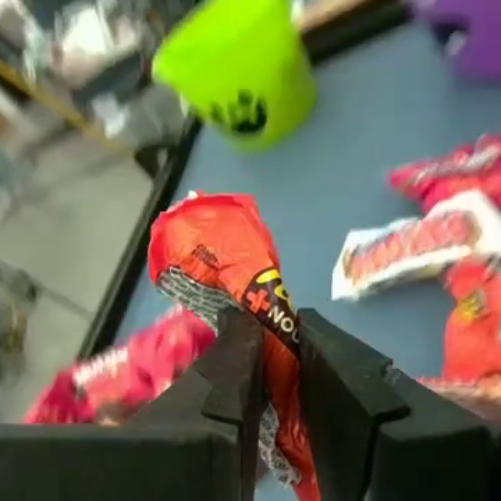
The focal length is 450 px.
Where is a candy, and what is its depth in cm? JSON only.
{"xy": [397, 252], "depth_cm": 24.6}
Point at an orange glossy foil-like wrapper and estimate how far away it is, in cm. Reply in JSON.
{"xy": [215, 269], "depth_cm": 9.8}
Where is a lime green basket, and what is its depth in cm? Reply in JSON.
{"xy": [230, 57], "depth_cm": 38.1}
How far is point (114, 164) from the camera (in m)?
3.222
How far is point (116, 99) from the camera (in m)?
3.539
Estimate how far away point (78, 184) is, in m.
3.402
